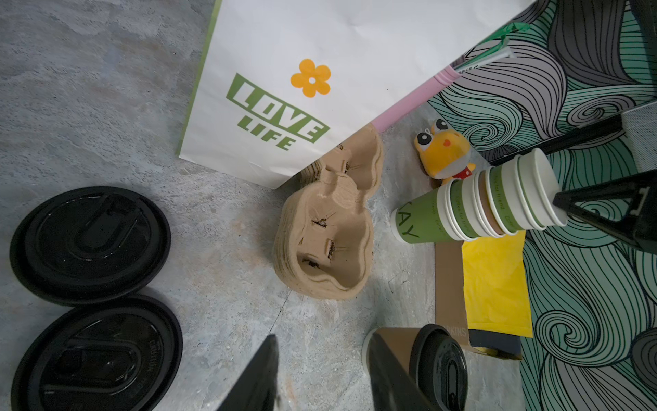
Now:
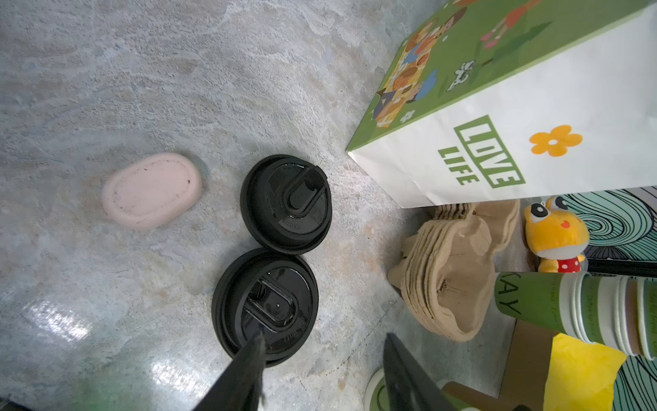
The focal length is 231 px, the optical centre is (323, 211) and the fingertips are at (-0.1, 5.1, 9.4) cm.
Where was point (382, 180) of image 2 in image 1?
[231, 171]
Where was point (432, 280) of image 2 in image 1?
[290, 256]
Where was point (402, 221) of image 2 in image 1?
[279, 202]
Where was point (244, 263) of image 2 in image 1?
[44, 337]
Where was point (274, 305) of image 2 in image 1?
[102, 366]
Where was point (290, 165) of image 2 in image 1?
[76, 200]
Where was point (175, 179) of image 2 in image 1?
out of view
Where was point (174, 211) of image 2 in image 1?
out of view
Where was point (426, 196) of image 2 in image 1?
[273, 171]
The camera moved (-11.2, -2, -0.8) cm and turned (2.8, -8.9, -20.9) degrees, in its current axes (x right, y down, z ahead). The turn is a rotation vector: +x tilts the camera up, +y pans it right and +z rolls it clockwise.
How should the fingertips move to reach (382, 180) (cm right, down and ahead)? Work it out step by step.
In image 1: (231, 171)
Lens distortion: small
Corrected for the turn = (231, 171) rotated by (-2.8, 8.9, 20.9) degrees = (287, 161)
Shift in x = 287 - 382 = -95 px
Pixels from centre = 287 - 323 = -36 px
Depth = (focal length · move right - pixels from centre · move ahead) / shift = (231 · (-11.2) - (-36) · (-0.8)) / (-95) = (-2587.2 - 28.8) / (-95) = -2616 / (-95) = 27.5 cm
Right of the camera ≈ 7.1 cm
Down from the camera ≈ -3.5 cm
Offset = (right, down, depth) - fingertips = (7.1, -3.5, 27.5) - (-0.1, 5.1, 9.4) = (7.2, -8.6, 18.1) cm
Between the fingers? no
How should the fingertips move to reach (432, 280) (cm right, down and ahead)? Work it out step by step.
In image 1: (290, 256)
Lens distortion: small
Corrected for the turn = (290, 256) rotated by (-2.8, 8.9, 20.9) degrees = (309, 259)
Shift in x = 309 - 432 = -123 px
Pixels from centre = 309 - 323 = -14 px
Depth = (focal length · move right - pixels from centre · move ahead) / shift = (231 · (-11.2) - (-14) · (-0.8)) / (-123) = (-2587.2 - 11.2) / (-123) = -2598.4 / (-123) = 21.1 cm
Right of the camera ≈ 10.0 cm
Down from the camera ≈ 5.9 cm
Offset = (right, down, depth) - fingertips = (10.0, 5.9, 21.1) - (-0.1, 5.1, 9.4) = (10.1, 0.8, 11.7) cm
Between the fingers? no
